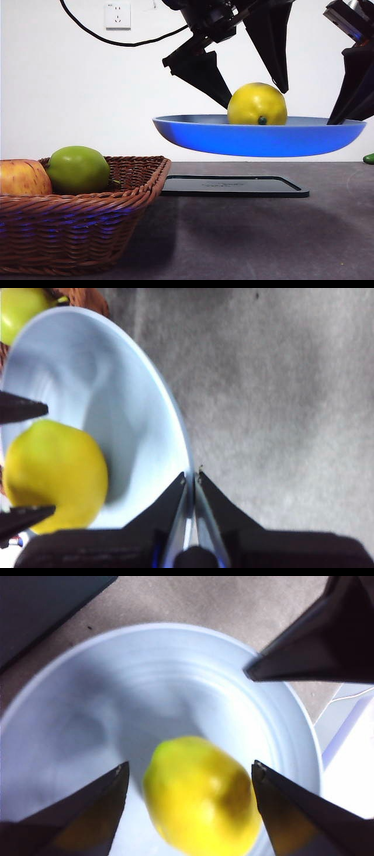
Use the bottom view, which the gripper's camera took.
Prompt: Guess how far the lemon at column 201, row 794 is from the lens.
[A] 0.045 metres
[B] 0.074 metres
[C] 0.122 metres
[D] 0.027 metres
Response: C

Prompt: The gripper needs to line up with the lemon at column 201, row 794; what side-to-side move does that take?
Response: Right by 0.005 metres

